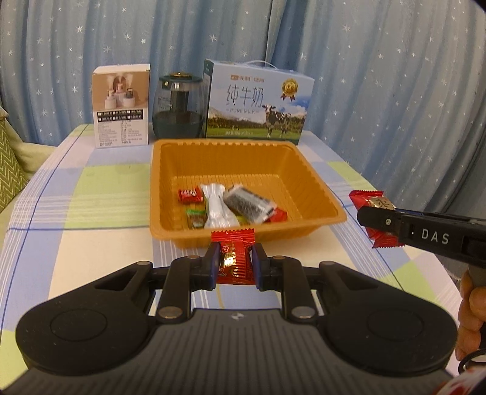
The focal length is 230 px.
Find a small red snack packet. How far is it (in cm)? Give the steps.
Pixel: (188, 196)
Edge pixels: (179, 197), (202, 193)
Span in the image = √((202 − 179)² + (197 − 193)²) = 23 px
True span ≈ 3.8 cm
Distance from the camera = focal length × true span ÷ span in the image = 230 × 3.8 ÷ 23 = 38.0 cm
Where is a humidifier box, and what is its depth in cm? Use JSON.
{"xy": [120, 88], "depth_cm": 41.1}
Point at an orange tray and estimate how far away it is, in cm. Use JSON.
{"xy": [274, 170], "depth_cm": 46.4}
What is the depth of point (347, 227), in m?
0.388
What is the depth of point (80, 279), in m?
0.223
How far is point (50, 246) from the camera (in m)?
0.243
